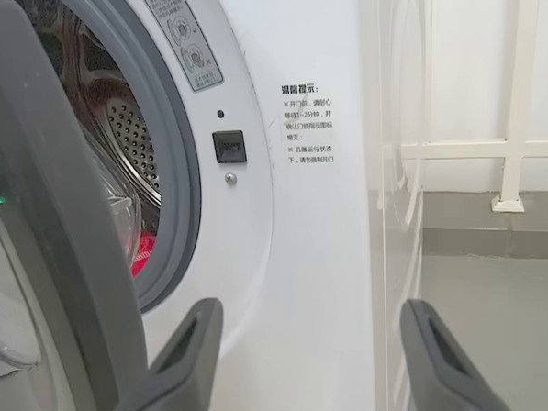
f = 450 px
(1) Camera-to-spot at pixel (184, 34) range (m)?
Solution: Roughly 0.313 metres
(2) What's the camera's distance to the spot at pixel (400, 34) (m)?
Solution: Roughly 0.371 metres
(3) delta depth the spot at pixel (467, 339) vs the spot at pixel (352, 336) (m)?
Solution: Roughly 0.482 metres
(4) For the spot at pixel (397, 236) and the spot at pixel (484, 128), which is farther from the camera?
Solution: The spot at pixel (484, 128)
